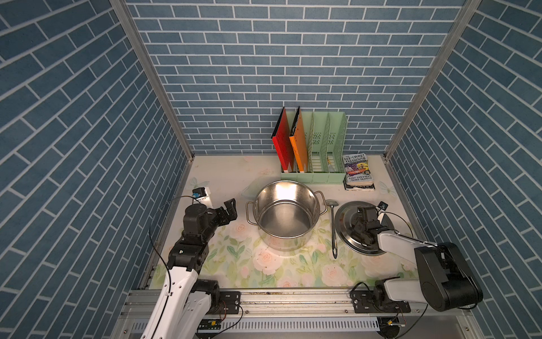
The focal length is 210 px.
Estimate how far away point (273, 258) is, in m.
0.854
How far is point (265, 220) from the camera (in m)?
0.964
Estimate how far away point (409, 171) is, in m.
1.073
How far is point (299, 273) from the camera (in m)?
0.821
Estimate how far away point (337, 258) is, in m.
0.855
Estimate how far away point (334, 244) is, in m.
0.877
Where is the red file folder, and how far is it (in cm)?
(281, 136), 90.2 cm
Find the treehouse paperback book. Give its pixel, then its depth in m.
(358, 173), 1.086 m
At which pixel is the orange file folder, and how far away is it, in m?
(296, 135), 0.905 m
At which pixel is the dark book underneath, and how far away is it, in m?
(371, 186), 1.068 m
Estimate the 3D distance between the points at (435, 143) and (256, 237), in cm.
87.3
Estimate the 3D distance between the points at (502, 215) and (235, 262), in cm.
91.1
